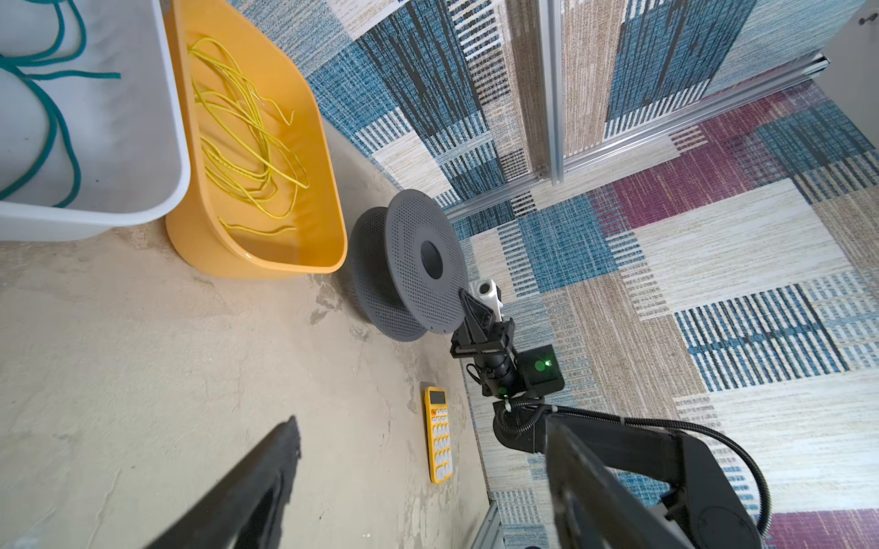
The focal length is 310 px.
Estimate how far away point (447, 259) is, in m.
0.49
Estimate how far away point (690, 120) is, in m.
0.75
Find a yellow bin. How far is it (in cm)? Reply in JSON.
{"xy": [233, 254], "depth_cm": 22.5}
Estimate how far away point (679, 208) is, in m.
0.73
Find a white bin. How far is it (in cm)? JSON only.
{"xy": [120, 115], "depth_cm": 21.9}
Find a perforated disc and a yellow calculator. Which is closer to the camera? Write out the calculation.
Perforated disc: at (425, 256), depth ~ 46.0 cm
Yellow calculator: at (435, 395), depth ~ 56.9 cm
Comparison: 46.0 < 56.9
Closer to the camera: perforated disc
